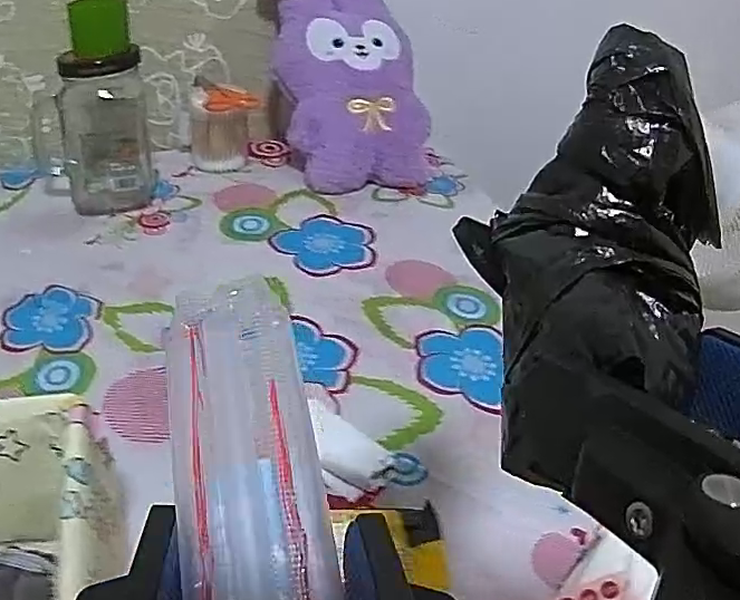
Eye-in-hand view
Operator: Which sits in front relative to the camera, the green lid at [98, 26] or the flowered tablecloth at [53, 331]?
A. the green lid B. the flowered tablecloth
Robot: B. the flowered tablecloth
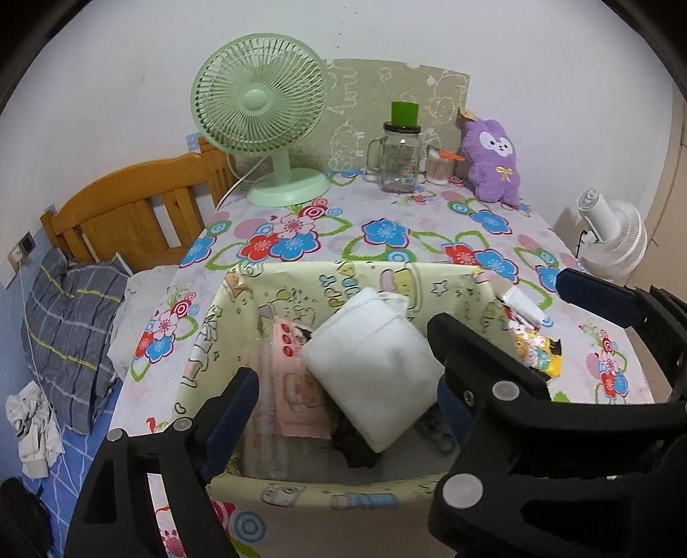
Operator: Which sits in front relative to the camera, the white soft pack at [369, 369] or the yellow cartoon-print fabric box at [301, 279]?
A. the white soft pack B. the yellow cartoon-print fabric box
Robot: A. the white soft pack
